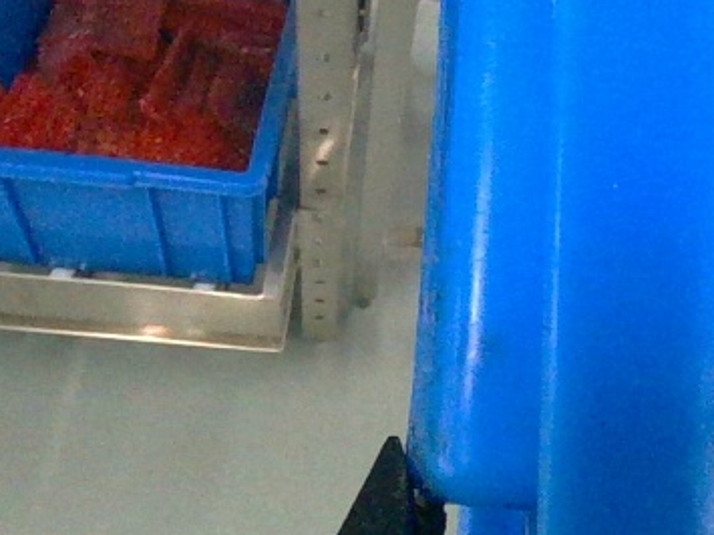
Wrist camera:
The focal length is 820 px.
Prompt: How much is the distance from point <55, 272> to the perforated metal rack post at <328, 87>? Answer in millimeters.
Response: About 343 mm.

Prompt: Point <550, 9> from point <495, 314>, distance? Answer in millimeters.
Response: About 26 mm.

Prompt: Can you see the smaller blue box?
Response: Yes.

